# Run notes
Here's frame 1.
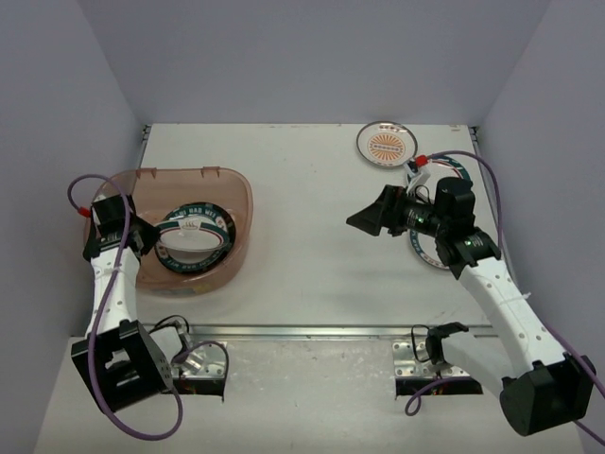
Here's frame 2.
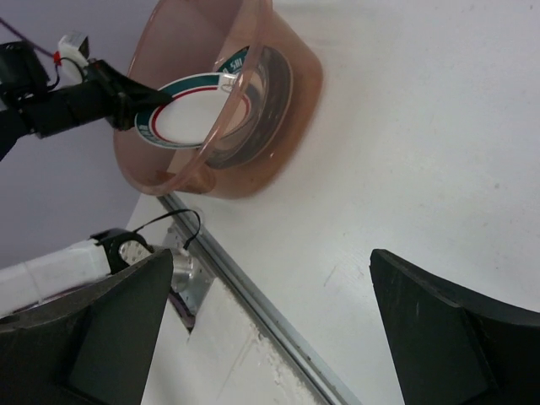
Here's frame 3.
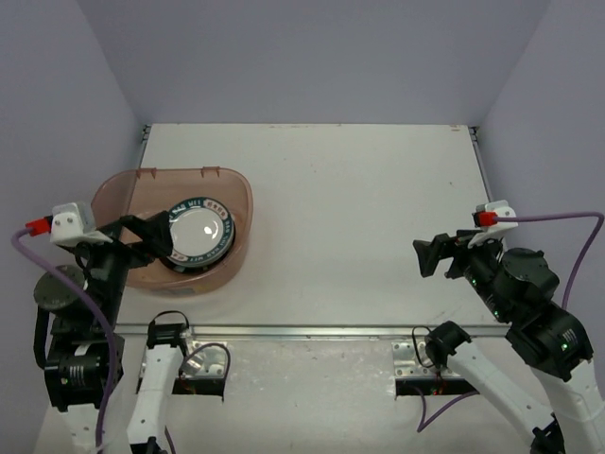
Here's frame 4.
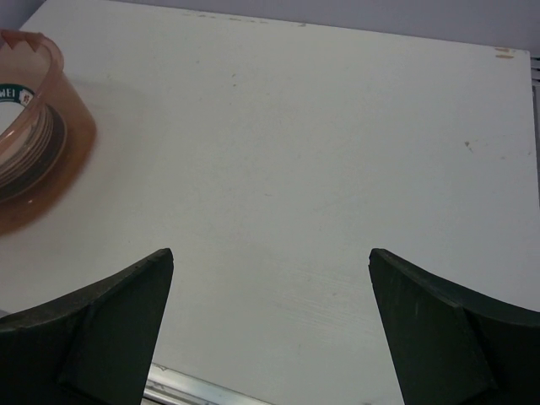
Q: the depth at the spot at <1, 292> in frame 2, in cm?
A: 42.2 cm
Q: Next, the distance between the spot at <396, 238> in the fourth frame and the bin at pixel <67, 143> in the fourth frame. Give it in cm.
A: 56.2 cm
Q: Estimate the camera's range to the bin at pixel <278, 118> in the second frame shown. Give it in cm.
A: 49.9 cm
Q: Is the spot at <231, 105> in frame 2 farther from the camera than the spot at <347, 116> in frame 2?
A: no
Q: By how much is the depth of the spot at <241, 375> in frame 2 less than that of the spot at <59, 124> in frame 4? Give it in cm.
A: 8.5 cm
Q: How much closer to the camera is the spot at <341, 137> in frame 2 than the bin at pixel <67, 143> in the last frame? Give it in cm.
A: 11.8 cm
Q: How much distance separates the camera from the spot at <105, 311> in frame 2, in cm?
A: 9.0 cm
